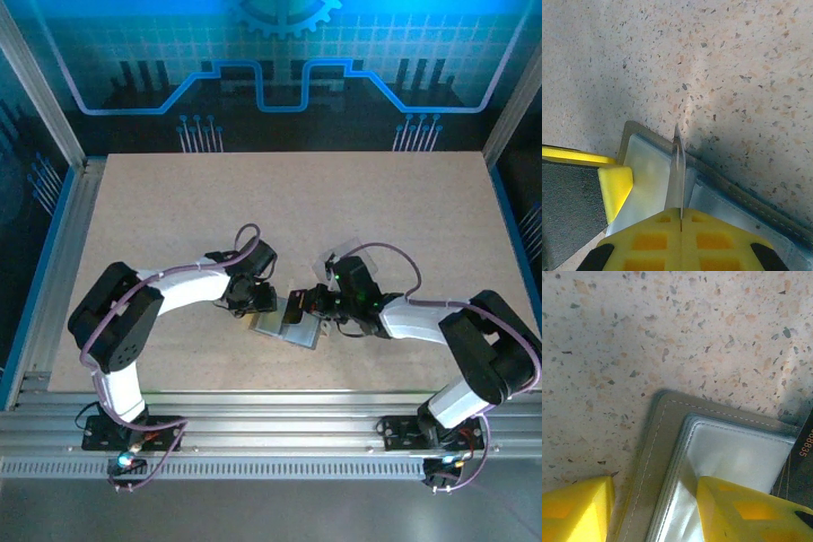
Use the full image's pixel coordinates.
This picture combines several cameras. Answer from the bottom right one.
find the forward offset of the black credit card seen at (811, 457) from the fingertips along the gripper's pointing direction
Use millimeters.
6 millimeters
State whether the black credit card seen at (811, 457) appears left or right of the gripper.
right
